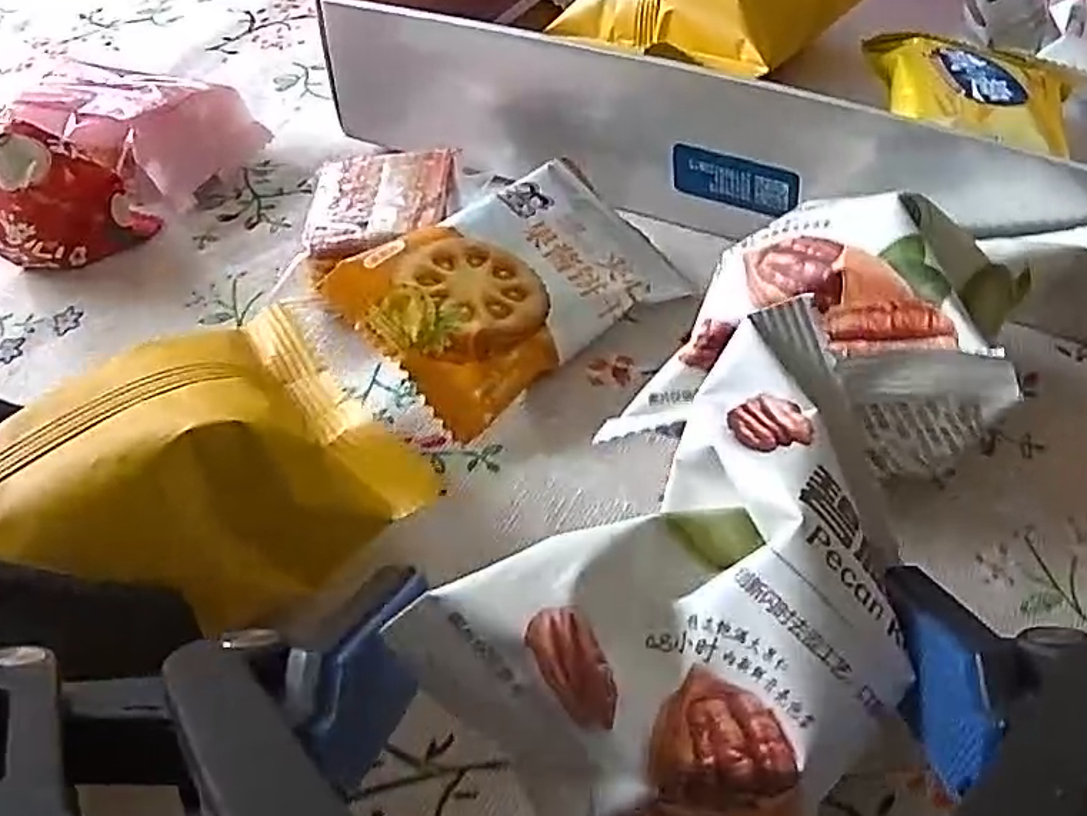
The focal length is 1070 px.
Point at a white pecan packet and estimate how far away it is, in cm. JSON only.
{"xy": [677, 676], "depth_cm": 11.7}
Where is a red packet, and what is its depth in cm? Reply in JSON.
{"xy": [34, 199], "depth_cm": 24.3}
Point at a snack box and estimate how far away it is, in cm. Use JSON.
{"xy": [440, 56], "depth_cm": 26.6}
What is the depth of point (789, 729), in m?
0.113
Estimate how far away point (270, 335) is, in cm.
19.3
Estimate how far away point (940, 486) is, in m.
0.206
